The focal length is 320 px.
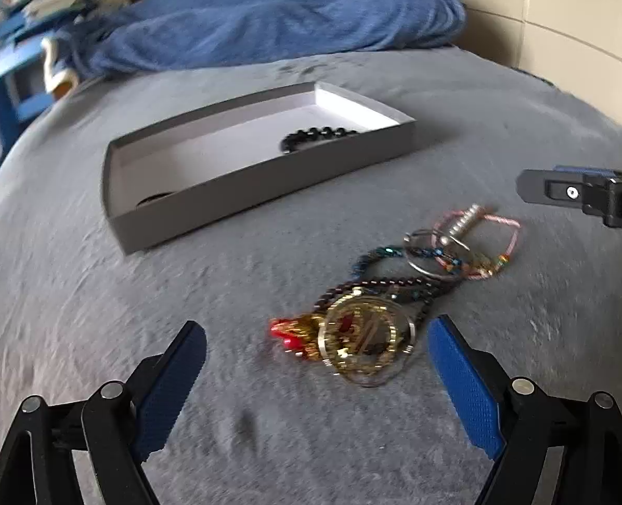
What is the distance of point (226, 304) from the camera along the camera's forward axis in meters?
0.186

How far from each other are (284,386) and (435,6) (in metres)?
1.107

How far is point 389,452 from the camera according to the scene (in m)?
0.120

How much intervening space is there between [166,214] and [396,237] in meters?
0.164

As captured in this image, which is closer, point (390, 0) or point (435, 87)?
point (435, 87)

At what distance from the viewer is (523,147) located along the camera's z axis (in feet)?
1.078

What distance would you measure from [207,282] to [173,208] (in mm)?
60

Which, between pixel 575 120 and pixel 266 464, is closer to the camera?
pixel 266 464

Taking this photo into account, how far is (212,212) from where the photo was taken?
231 millimetres

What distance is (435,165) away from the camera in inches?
11.51

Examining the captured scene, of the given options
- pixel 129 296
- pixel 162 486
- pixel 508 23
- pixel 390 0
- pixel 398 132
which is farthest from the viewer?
pixel 508 23

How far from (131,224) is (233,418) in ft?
0.483

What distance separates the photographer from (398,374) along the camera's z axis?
0.149m

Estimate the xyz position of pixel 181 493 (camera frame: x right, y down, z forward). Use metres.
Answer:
(-0.059, 0.110, 0.106)

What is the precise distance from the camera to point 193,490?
10.7cm

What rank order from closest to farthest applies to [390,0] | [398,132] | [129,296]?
[129,296] → [398,132] → [390,0]

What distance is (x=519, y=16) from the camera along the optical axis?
0.953m

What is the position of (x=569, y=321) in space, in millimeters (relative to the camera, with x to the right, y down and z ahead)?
(167, 47, 155)

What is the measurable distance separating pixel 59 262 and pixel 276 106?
1.061ft

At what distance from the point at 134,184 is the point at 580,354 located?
404 millimetres

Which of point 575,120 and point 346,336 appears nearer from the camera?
point 346,336

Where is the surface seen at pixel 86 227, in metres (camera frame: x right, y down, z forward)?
(-0.211, -0.021, 0.246)

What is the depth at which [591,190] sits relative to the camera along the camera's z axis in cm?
10.7
